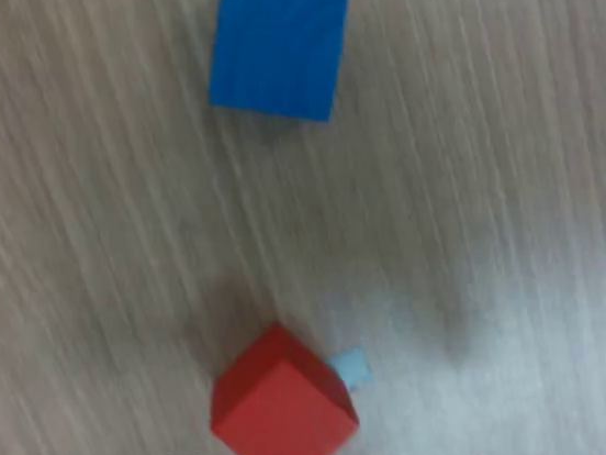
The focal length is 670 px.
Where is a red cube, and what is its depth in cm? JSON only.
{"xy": [282, 410], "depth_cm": 15.5}
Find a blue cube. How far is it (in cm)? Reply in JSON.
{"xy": [278, 47], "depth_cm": 13.4}
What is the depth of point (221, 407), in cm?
16.3
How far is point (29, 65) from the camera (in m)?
0.158
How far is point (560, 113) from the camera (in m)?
0.168
